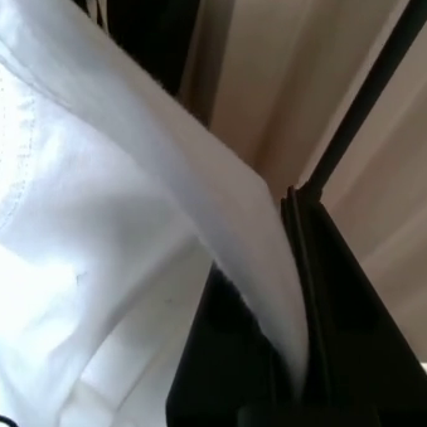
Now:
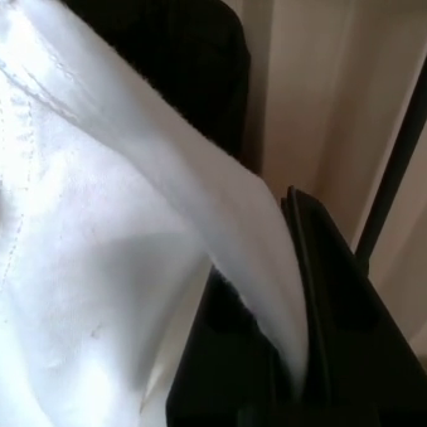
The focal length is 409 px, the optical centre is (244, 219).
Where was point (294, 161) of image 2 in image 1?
[256, 79]
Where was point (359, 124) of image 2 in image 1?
[333, 46]
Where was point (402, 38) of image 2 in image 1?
out of view
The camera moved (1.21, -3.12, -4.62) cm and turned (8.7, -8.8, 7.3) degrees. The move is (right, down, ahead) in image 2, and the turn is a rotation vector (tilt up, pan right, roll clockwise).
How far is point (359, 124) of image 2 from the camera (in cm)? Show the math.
Same point in image 1: (333, 46)
Lens distortion: small
With the camera's turn undone = (333, 46) rotated by (-8.7, 8.8, -7.3) degrees = (376, 96)
Shift in y = 96 − 124 = -28 px
Pixels from centre = 96 − 219 = -123 px
Depth = (focal length × move down − pixels from centre × move ahead) / shift = (409 × (-3.12) − (-123) × (-4.62)) / (-28) = (-1276.08 − 568.26) / (-28) = -1844.34 / (-28) = 65.9 cm
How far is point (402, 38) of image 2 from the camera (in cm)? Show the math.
Same point in image 1: out of view, so can't triangulate
Depth ≈ 54.0 cm
